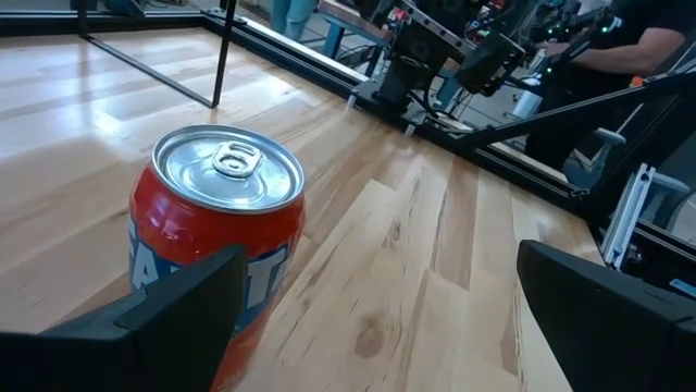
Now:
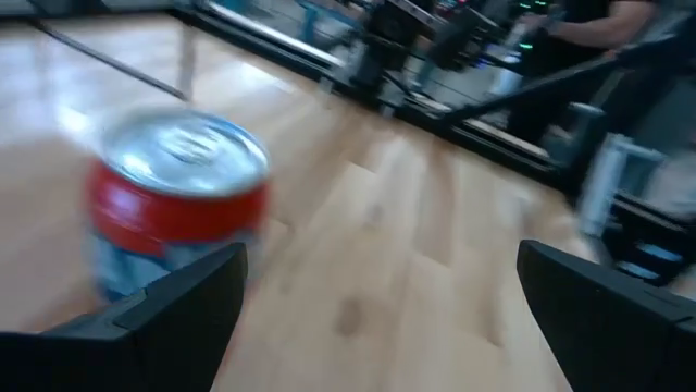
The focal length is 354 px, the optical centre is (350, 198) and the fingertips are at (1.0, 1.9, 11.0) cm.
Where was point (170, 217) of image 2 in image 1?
[209, 230]
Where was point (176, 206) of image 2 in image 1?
[216, 219]
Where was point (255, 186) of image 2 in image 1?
[290, 204]
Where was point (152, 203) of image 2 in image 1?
[194, 216]
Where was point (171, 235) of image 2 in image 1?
[209, 248]
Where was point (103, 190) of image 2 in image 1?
[151, 199]
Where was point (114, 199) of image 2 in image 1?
[160, 209]
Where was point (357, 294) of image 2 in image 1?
[374, 314]
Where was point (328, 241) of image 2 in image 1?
[349, 256]
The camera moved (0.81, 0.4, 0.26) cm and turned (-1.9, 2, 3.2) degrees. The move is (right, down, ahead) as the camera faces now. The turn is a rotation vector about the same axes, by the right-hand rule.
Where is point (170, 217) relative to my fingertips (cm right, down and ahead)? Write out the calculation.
Match in image 1: (209, 230)
Lens distortion: small
Without the rotation = (209, 230) rotated by (1.9, -2, -3.2) degrees = (197, 227)
Parallax in x = 197 - 170 = 27 px
Pixels from centre = 197 - 350 = -153 px
Depth = (focal length * move right - pixels from centre * move ahead) / parallax = (354 * 0.81 - (-153) * 0.26) / 27 = (286.74 - (-39.78)) / 27 = 326.52 / 27 = 12.1 cm
Right of the camera = (x - centre x) * depth / focal length = (170 - 350) * 12.1 / 354 = -6.2 cm
Down from the camera = (y - centre y) * depth / focal length = (217 - 198) * 12.1 / 354 = 0.6 cm
From the fingertips = (right, down, depth) - fingertips = (-6.2, 0.6, 12.1) - (1.0, 1.9, 11.0) = (-7.2, -1.3, 1.1) cm
Between the fingers? no
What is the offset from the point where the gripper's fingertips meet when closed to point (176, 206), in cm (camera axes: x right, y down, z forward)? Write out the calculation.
Match in image 1: (216, 219)
Lens distortion: small
Without the rotation = (216, 219) rotated by (1.9, -2, -3.2) degrees = (203, 215)
Parallax in x = 203 - 176 = 27 px
Pixels from centre = 203 - 350 = -147 px
Depth = (focal length * move right - pixels from centre * move ahead) / parallax = (354 * 0.81 - (-147) * 0.26) / 27 = (286.74 - (-38.22)) / 27 = 324.96 / 27 = 12.0 cm
Right of the camera = (x - centre x) * depth / focal length = (176 - 350) * 12.0 / 354 = -5.9 cm
Down from the camera = (y - centre y) * depth / focal length = (206 - 198) * 12.0 / 354 = 0.3 cm
From the fingertips = (right, down, depth) - fingertips = (-5.9, 0.3, 12.0) - (1.0, 1.9, 11.0) = (-6.9, -1.6, 1.0) cm
Between the fingers? no
